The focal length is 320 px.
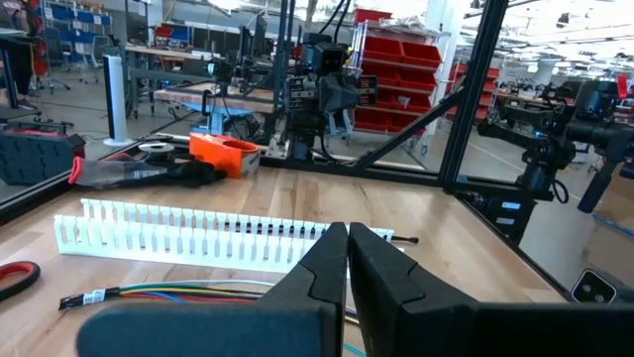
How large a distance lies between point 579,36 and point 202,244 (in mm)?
4929

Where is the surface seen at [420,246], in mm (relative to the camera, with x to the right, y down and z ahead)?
(155, 100, 489)

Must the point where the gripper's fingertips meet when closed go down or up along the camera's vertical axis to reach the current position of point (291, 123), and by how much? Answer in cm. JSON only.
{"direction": "up", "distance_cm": 14.6}

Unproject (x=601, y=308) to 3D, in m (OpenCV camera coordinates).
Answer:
(0.031, 0.014, 0.035)

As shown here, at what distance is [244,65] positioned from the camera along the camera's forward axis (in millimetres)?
2648

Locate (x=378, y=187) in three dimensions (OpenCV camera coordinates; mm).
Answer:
(133, 15, 714)

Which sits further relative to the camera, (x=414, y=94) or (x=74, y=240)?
(x=414, y=94)

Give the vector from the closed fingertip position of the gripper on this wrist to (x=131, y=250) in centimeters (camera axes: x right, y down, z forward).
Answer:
(-22.8, 6.1, 25.9)

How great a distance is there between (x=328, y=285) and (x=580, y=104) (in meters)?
0.821

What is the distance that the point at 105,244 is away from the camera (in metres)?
0.365

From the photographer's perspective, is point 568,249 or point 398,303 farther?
point 568,249

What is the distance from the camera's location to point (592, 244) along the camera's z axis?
2393 mm

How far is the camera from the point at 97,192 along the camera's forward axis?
1.700 ft

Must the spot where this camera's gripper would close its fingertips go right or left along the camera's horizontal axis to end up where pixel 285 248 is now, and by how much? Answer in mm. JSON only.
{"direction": "left", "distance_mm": 50}

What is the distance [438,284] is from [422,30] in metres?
3.787

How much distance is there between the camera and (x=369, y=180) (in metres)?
0.751

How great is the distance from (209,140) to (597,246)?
9.615ft

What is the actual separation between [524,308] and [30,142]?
3.235 metres

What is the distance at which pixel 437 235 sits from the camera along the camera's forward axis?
20.77 inches

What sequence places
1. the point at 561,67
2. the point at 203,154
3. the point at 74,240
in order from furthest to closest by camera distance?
the point at 561,67
the point at 203,154
the point at 74,240

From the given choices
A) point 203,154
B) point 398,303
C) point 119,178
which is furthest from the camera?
point 203,154

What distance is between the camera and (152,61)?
3739 millimetres

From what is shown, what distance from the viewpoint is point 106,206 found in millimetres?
421

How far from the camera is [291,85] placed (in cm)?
55.8

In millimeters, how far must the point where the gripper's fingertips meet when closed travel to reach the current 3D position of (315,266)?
39

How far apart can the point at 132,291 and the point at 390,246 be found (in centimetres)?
32.9

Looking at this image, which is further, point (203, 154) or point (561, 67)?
point (561, 67)
